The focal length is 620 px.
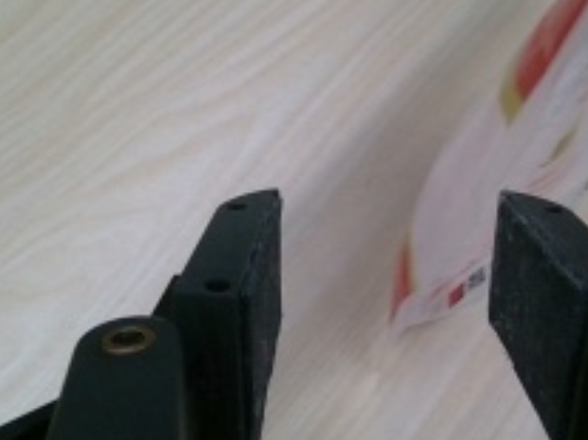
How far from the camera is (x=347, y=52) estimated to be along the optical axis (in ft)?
0.952

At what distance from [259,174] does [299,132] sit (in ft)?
0.091

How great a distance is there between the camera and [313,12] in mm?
302

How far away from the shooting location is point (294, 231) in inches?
9.60

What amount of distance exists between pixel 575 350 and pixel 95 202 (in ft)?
0.671

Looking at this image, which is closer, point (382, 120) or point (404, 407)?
point (404, 407)

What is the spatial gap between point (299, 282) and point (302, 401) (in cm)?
4.5

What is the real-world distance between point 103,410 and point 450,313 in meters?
0.181

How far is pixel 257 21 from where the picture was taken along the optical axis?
0.974 ft

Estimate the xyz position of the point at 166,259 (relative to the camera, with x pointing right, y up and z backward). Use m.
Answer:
(-0.047, -0.015, -0.236)

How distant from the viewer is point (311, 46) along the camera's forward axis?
0.954ft

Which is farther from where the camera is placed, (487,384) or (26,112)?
(26,112)

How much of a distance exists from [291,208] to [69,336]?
0.307 feet

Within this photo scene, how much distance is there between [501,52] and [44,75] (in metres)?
0.209

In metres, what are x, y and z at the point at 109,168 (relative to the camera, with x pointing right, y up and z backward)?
(-0.073, 0.020, -0.254)

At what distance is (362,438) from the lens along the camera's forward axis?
0.675ft

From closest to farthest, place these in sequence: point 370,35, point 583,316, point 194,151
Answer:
point 583,316
point 194,151
point 370,35

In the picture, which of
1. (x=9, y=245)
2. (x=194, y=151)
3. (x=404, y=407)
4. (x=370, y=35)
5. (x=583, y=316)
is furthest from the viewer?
(x=370, y=35)

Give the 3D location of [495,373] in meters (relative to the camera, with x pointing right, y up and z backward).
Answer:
(0.074, -0.056, -0.218)

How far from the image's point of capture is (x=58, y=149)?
0.258 metres

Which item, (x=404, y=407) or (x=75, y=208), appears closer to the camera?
(x=404, y=407)

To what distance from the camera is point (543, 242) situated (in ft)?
0.295

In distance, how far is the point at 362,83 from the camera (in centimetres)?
28.2
